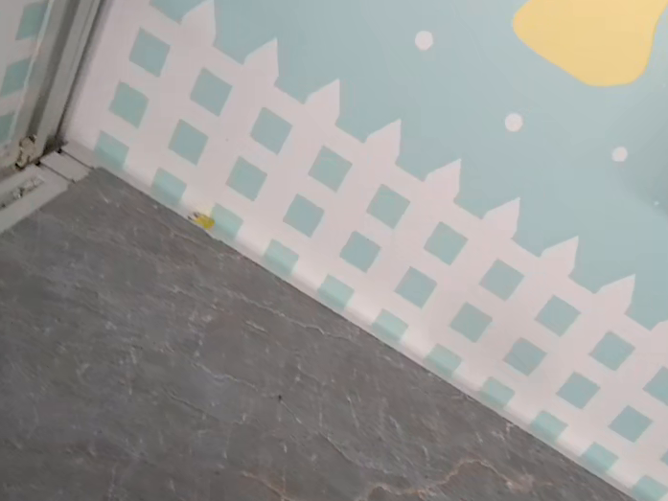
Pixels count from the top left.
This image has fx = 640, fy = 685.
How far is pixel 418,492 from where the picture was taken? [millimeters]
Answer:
463 mm
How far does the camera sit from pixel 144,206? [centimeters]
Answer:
54.9 cm
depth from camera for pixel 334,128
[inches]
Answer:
21.6 in
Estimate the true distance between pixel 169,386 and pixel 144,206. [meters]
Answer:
0.177 m
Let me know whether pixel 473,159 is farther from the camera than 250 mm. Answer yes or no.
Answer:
yes
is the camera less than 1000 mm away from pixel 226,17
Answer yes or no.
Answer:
yes
